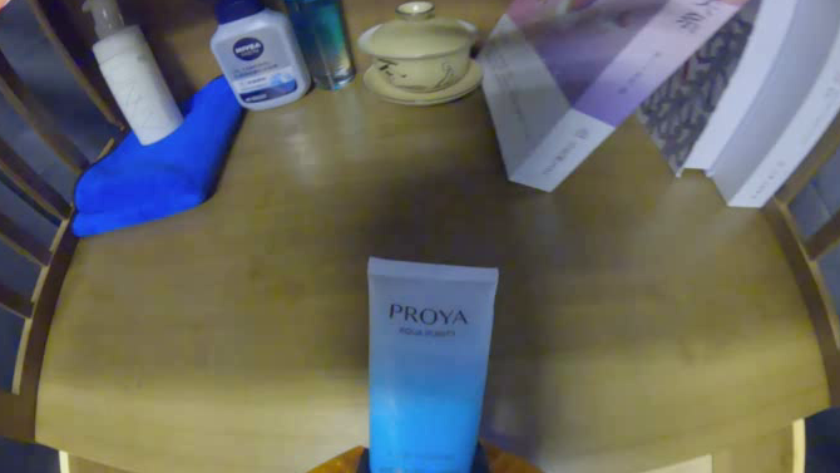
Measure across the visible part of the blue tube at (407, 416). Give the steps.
True size ≈ 3.3 cm
Edge pixels: (369, 413), (479, 424)
Apparent size = √((479 - 369)² + (424 - 413)²) = 111 px
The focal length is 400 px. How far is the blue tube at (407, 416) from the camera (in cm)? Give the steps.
Distance from the camera = focal length · true size / apparent size = 400 · 3.3 / 111 = 11.9 cm
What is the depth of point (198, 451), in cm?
16.4
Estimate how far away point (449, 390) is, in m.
0.111
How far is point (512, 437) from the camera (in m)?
0.162
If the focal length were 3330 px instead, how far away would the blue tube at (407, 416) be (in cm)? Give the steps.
Distance from the camera = focal length · true size / apparent size = 3330 · 3.3 / 111 = 99.0 cm
